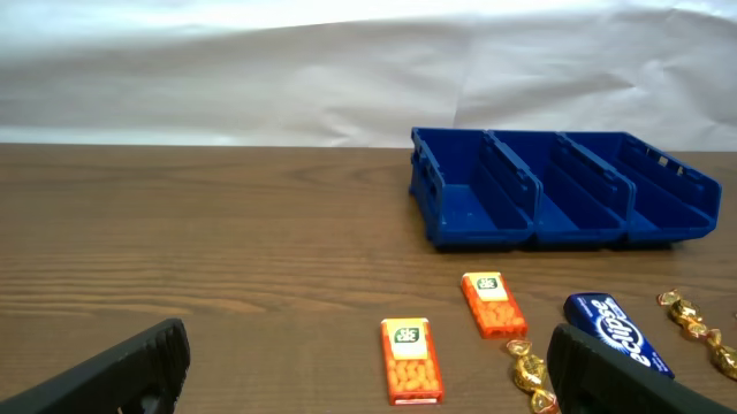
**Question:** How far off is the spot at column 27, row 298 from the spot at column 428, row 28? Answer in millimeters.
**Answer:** They're about 546 millimeters apart.

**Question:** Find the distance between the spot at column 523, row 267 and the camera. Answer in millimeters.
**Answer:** Somewhere near 382 millimeters.

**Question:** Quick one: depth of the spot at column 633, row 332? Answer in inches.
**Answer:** Approximately 11.1 inches.

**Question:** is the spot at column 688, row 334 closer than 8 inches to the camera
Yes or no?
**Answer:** No

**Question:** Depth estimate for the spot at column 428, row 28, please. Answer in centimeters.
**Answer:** About 52.2 centimeters.

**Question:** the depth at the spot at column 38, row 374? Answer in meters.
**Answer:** It's 0.261 meters away.

